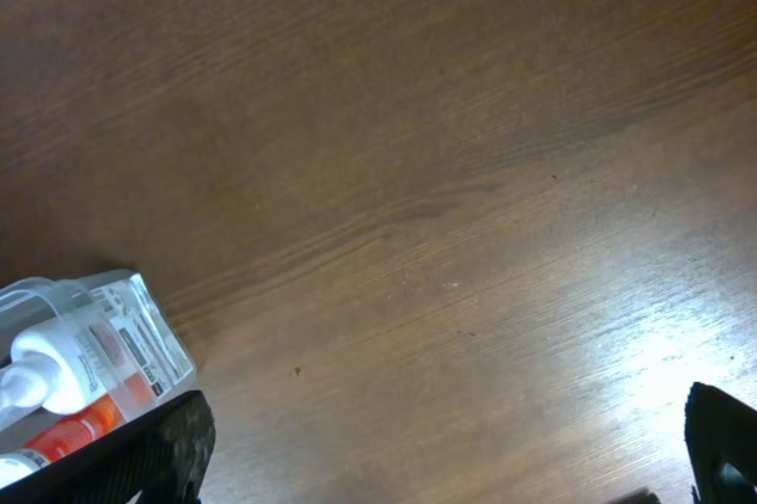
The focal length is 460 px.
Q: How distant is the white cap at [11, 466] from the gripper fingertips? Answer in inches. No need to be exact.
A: About 12in.
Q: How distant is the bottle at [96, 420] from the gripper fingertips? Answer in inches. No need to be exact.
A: About 13in.
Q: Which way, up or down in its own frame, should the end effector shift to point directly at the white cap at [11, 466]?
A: Down.
